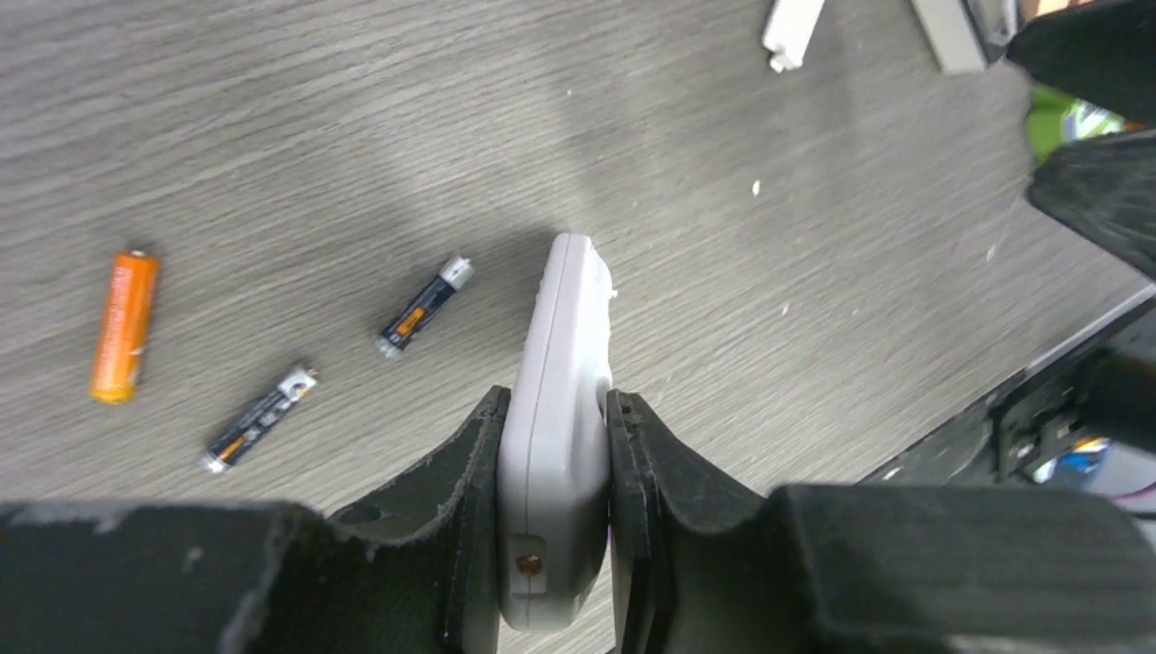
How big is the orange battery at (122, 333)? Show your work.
True span ≈ 4.4 cm
Endpoints: (109, 403), (139, 252)
Apparent span = √((139 - 109)² + (403 - 252)²) = 154 px
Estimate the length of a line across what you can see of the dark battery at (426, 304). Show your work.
True span ≈ 4.1 cm
Endpoints: (382, 351), (468, 262)
Apparent span = √((468 - 382)² + (351 - 262)²) = 124 px
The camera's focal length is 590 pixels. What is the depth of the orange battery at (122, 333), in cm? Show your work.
Distance = focal length × true span / apparent span = 590 × 4.4 / 154 = 16.9 cm
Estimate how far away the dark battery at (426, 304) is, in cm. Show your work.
Distance = focal length × true span / apparent span = 590 × 4.1 / 124 = 19.5 cm
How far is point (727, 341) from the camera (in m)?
0.27
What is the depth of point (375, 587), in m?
0.05
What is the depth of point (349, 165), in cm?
18.6
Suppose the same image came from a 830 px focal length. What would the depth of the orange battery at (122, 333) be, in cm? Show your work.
Distance = focal length × true span / apparent span = 830 × 4.4 / 154 = 23.7 cm
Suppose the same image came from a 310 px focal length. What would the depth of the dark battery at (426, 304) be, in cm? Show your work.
Distance = focal length × true span / apparent span = 310 × 4.1 / 124 = 10.2 cm
